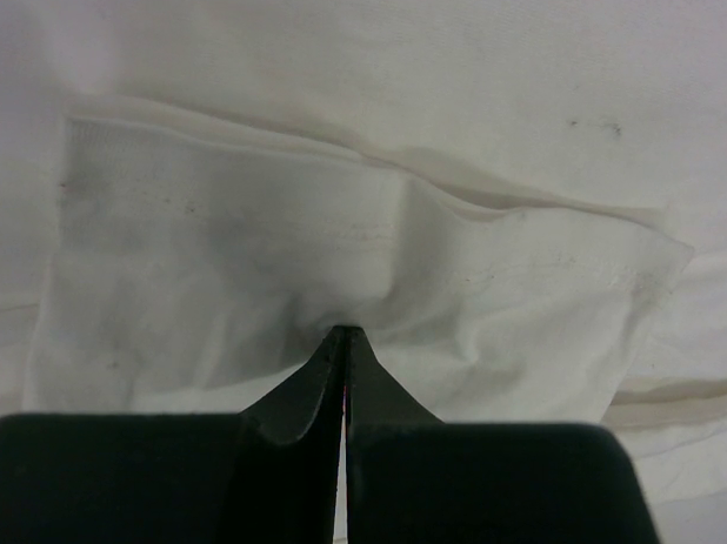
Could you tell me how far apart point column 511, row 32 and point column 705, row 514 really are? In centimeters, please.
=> 33.3 cm
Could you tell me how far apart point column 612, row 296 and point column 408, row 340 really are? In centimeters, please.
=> 7.1 cm
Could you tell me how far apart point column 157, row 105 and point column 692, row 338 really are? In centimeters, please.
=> 20.3 cm
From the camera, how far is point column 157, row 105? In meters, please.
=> 0.104 m
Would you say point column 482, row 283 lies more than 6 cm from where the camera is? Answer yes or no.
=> Yes
